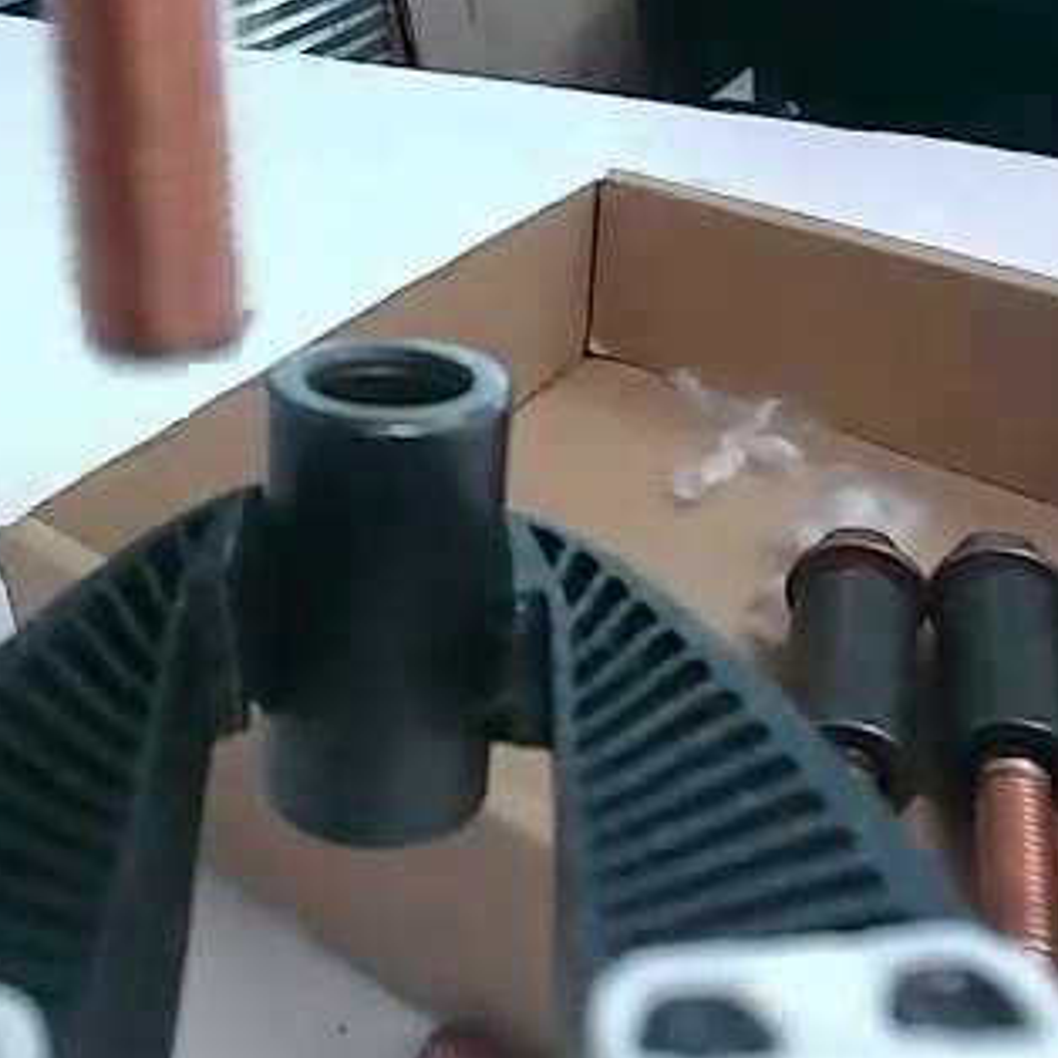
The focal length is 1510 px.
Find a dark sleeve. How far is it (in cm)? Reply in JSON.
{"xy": [389, 463], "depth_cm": 11.9}
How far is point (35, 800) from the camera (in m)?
0.091
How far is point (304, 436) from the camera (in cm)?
12.1
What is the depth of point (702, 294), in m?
0.303
